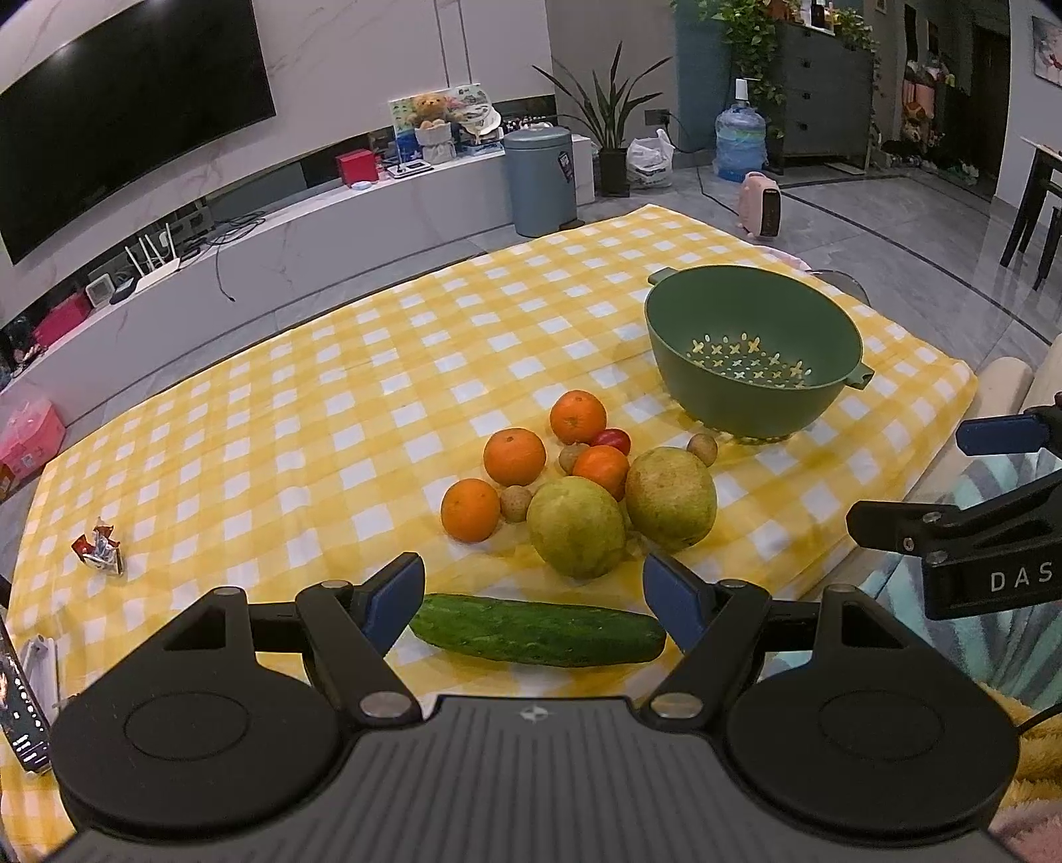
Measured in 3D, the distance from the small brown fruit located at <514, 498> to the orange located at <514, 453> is 36 mm.
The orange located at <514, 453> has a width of 47 mm.
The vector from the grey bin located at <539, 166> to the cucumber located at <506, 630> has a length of 1694 mm.
